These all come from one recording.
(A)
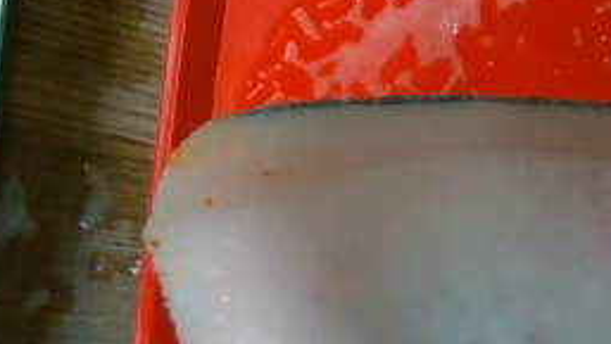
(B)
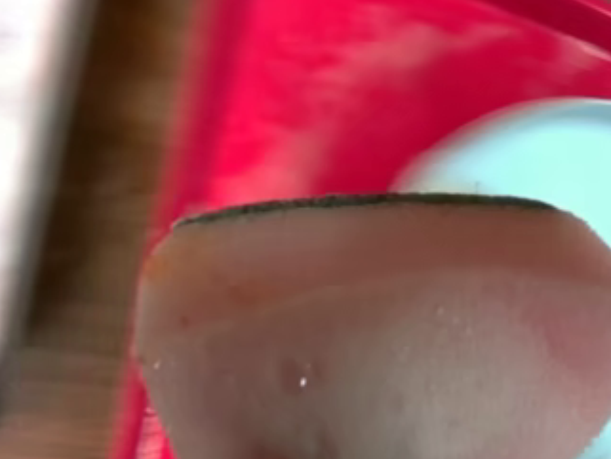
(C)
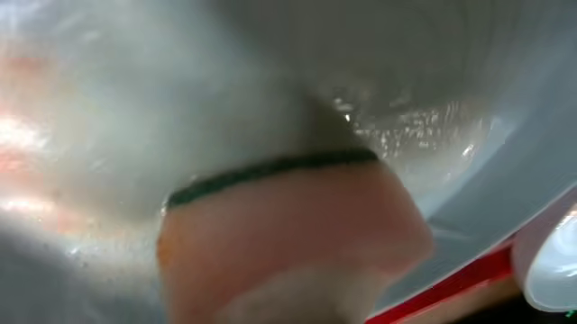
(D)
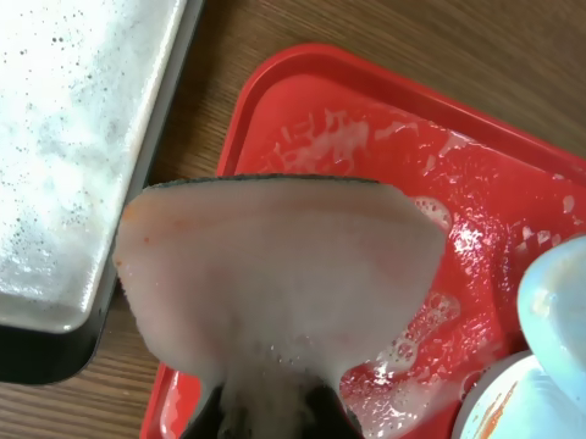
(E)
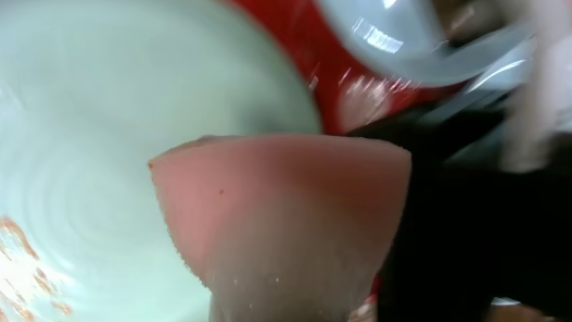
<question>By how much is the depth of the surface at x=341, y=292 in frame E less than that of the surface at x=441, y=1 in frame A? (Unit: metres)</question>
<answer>0.147</answer>
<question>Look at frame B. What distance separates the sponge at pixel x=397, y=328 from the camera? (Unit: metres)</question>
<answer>0.084</answer>
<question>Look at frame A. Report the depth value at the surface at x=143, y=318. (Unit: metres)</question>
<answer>0.235</answer>
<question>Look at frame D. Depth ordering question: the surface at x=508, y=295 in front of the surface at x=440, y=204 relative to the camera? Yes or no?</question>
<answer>No.</answer>
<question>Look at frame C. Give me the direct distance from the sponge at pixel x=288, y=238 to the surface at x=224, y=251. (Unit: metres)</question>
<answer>0.016</answer>
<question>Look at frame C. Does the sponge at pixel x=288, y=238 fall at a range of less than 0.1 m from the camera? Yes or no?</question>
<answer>Yes.</answer>
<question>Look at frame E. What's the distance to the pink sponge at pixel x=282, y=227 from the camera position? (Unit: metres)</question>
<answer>0.091</answer>
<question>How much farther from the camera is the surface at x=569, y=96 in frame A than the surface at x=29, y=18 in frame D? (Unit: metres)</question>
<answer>0.062</answer>
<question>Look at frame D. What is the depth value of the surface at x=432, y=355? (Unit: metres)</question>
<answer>0.324</answer>
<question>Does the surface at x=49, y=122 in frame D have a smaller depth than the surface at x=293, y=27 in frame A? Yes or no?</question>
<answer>Yes.</answer>
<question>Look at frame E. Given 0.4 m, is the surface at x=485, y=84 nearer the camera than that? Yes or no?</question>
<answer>Yes.</answer>
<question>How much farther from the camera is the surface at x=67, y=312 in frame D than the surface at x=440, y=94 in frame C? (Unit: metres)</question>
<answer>0.140</answer>
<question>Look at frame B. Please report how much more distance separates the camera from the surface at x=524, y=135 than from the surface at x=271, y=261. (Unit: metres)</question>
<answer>0.172</answer>
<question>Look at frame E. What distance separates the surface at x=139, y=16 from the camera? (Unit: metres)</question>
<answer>0.147</answer>
